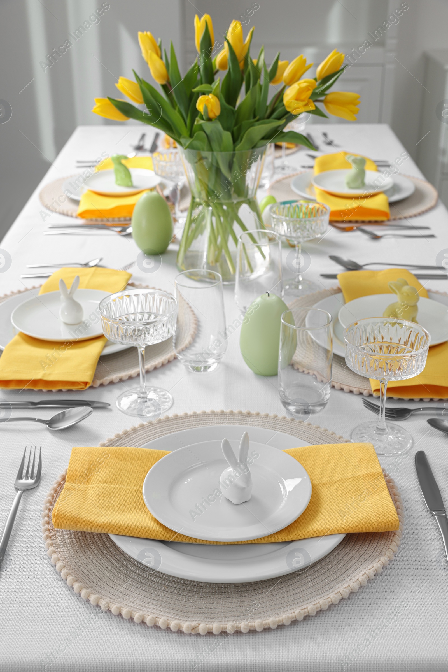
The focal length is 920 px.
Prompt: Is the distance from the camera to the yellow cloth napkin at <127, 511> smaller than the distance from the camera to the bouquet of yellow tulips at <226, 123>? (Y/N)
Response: Y

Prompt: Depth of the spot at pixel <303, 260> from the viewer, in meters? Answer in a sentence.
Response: The z-distance from the camera to the spot at pixel <303, 260> is 1.67 m.

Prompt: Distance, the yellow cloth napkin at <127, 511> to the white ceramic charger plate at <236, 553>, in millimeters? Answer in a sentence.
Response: A string stretched from the yellow cloth napkin at <127, 511> to the white ceramic charger plate at <236, 553> would measure 127 mm.

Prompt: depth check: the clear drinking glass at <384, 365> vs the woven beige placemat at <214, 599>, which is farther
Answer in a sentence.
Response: Out of the clear drinking glass at <384, 365> and the woven beige placemat at <214, 599>, the one further from the camera is the clear drinking glass.

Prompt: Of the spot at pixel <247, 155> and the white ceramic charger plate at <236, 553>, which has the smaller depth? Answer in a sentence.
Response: When the spot at pixel <247, 155> and the white ceramic charger plate at <236, 553> are compared by distance to the camera, the closer is the white ceramic charger plate at <236, 553>.

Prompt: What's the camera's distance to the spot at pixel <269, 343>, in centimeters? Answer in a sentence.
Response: The estimated depth of the spot at pixel <269, 343> from the camera is 128 cm.

